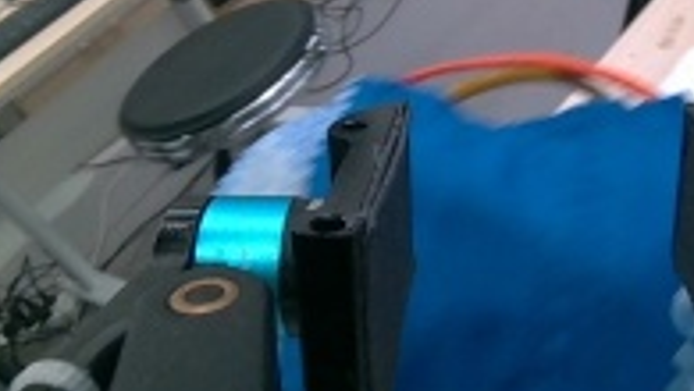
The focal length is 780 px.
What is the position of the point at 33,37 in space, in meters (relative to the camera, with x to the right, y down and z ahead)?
(-0.510, -0.265, 1.357)

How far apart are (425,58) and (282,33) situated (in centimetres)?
101.0

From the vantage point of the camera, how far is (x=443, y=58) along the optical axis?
2001 millimetres

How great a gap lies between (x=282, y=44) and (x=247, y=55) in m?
0.06

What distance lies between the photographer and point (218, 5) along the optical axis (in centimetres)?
263.6

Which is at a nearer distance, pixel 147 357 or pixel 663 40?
pixel 147 357

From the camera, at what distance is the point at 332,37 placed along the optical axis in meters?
2.41

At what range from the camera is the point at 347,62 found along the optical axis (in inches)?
88.24

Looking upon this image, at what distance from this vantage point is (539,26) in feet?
6.22

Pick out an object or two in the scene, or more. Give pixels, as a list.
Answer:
- cloth (539, 293)

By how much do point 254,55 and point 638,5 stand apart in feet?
2.37

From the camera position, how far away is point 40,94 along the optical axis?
1.78m

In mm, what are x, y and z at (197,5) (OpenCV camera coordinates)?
(-347, -453, 1878)

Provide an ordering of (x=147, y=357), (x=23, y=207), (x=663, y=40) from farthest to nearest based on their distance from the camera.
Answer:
(x=23, y=207) → (x=663, y=40) → (x=147, y=357)

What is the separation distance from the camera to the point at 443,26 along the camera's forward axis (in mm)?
2131

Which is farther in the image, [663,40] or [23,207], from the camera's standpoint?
[23,207]

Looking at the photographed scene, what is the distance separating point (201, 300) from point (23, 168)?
183.2cm

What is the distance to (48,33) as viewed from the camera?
1.34 metres
